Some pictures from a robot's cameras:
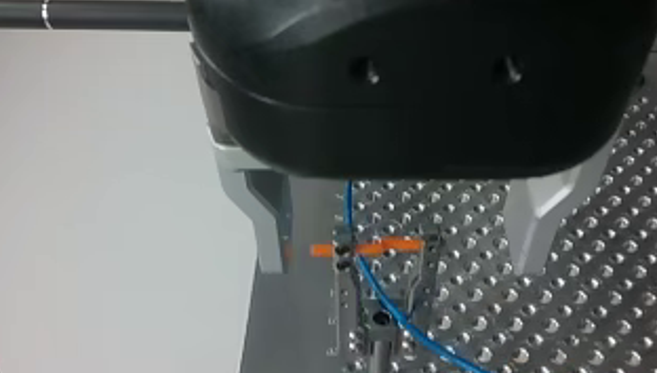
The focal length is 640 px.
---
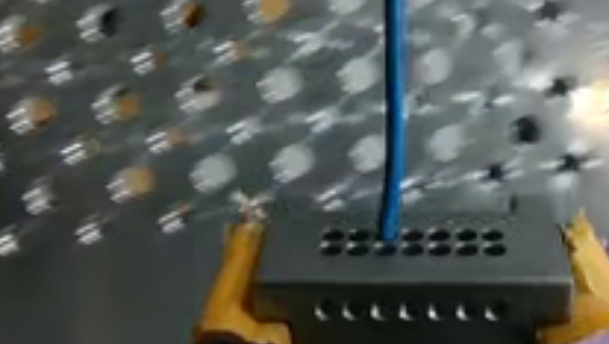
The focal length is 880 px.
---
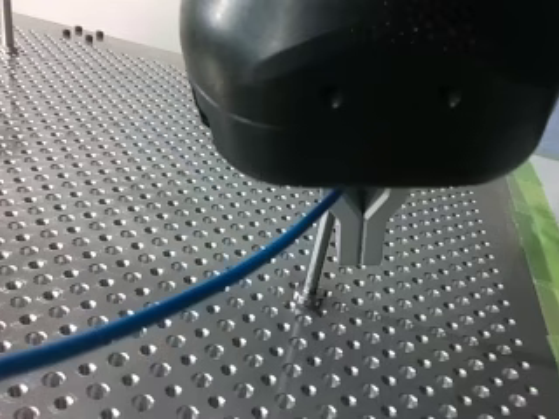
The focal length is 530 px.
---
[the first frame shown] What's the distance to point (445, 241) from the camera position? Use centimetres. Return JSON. {"value_cm": 39.9}
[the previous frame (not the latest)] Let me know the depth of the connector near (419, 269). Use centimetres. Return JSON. {"value_cm": 11.6}
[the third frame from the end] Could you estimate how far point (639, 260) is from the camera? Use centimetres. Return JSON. {"value_cm": 38.5}
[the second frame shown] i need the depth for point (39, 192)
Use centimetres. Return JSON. {"value_cm": 22.5}
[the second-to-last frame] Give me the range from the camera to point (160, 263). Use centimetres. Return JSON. {"value_cm": 22.6}
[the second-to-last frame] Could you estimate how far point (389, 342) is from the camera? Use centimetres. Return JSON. {"value_cm": 11.7}
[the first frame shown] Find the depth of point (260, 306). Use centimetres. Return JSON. {"value_cm": 37.0}
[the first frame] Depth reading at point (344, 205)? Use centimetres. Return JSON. {"value_cm": 42.5}
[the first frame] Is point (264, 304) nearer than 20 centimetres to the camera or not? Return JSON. {"value": false}
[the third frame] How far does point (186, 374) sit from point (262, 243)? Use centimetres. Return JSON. {"value_cm": 12.7}
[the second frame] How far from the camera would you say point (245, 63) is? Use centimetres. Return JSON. {"value_cm": 22.0}
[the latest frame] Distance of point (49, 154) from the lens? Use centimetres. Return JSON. {"value_cm": 41.9}
